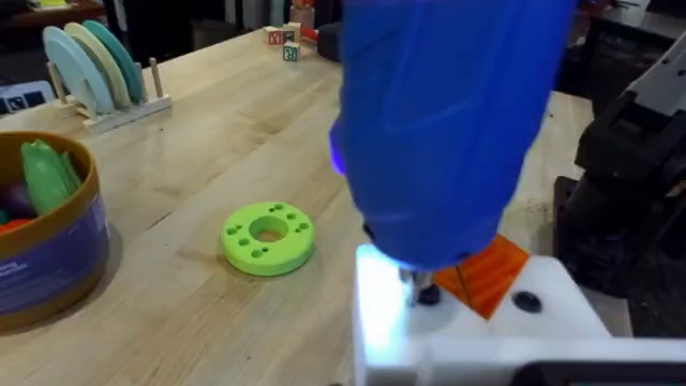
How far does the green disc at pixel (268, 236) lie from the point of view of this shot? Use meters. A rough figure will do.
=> 0.39 meters.
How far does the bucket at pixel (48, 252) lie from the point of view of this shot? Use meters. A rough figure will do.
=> 0.26 meters.
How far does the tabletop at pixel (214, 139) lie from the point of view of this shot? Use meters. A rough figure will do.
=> 0.53 meters.
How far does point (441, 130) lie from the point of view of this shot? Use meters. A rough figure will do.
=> 0.09 meters.
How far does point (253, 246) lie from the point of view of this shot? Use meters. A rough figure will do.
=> 0.36 meters.
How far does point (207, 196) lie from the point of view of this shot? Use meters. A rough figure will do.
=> 0.44 meters.
